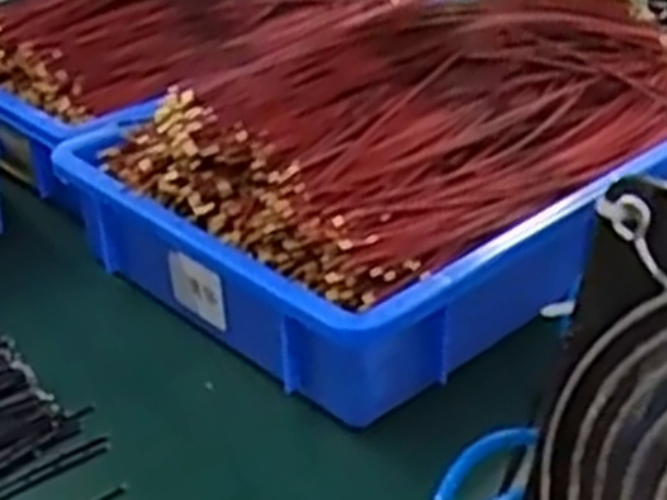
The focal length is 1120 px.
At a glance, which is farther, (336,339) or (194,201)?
(194,201)

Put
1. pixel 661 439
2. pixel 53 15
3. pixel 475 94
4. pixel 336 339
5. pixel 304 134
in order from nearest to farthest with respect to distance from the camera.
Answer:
pixel 661 439
pixel 336 339
pixel 304 134
pixel 475 94
pixel 53 15

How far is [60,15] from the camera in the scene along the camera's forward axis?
85.7 centimetres

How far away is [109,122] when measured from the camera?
0.75m

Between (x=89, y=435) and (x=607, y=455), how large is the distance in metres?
0.41

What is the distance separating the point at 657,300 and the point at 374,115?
44.3 cm

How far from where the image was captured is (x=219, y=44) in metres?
0.88

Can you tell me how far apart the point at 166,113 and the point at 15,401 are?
20.4cm

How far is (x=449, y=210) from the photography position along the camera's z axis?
628mm

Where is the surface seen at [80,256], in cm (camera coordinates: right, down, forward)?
(-16.8, 0.4, 74.4)

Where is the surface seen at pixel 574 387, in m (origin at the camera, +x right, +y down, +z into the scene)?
(0.052, 0.030, 0.243)

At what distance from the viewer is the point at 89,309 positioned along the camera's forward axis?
27.09 inches

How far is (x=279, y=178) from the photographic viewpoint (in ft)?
2.02

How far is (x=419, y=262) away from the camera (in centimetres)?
60.4

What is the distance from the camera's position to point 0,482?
56.2 cm

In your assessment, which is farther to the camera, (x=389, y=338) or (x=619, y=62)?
(x=619, y=62)

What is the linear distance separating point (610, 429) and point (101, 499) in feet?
1.21

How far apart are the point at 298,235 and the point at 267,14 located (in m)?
0.38

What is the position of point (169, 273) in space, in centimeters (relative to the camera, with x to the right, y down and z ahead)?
(-9.9, 1.4, 67.9)

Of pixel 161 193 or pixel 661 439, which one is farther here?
pixel 161 193

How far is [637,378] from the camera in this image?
0.770 feet

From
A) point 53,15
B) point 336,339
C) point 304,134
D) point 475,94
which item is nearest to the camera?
point 336,339

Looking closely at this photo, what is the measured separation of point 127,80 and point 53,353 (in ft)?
0.86
